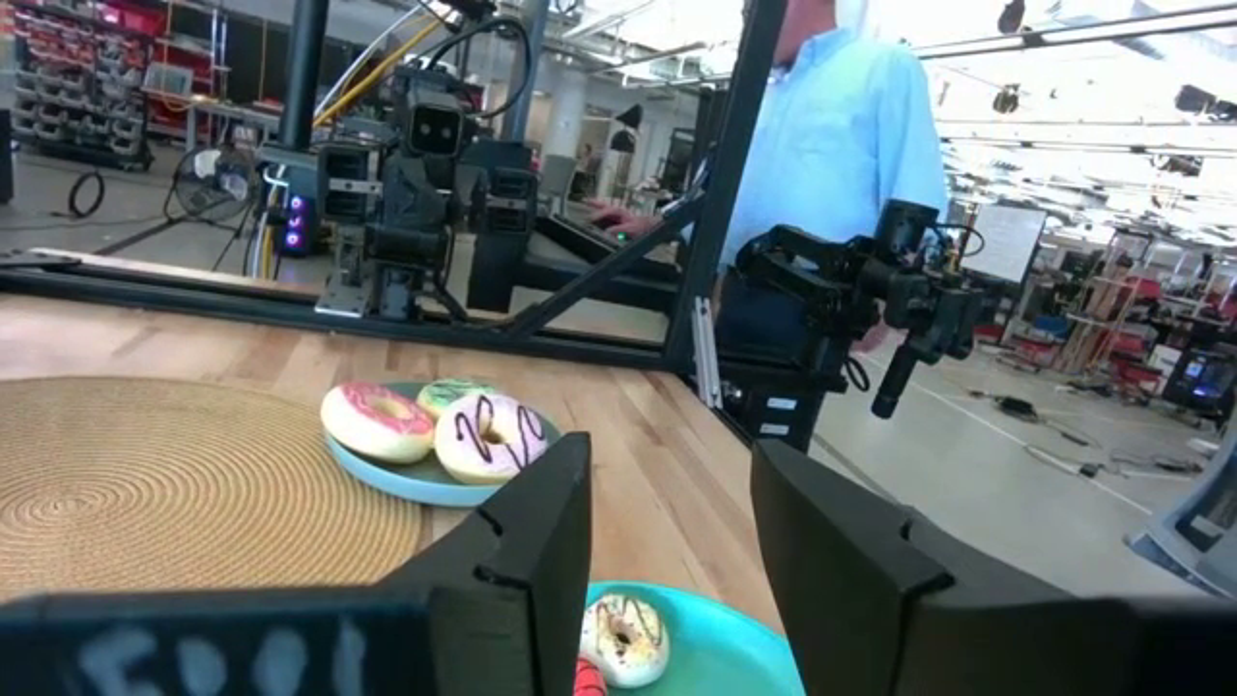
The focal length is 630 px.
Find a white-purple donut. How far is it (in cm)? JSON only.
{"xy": [488, 434], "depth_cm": 40.0}
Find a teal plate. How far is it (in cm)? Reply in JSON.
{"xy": [731, 658], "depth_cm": 26.8}
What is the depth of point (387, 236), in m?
0.599
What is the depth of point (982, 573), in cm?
6.4
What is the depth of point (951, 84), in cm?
409.2
